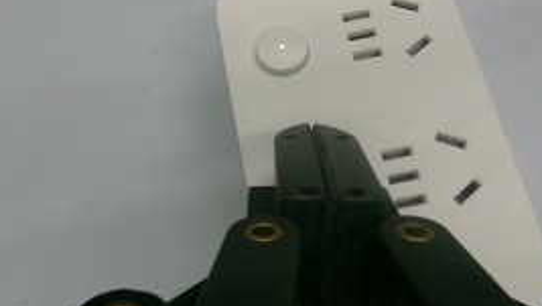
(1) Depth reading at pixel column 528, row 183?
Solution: About 137 mm.
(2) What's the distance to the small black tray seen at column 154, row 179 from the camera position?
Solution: I can't find the small black tray in this picture.
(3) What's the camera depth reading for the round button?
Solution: About 123 mm.
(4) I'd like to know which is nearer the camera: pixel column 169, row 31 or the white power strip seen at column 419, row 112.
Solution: The white power strip seen at column 419, row 112.
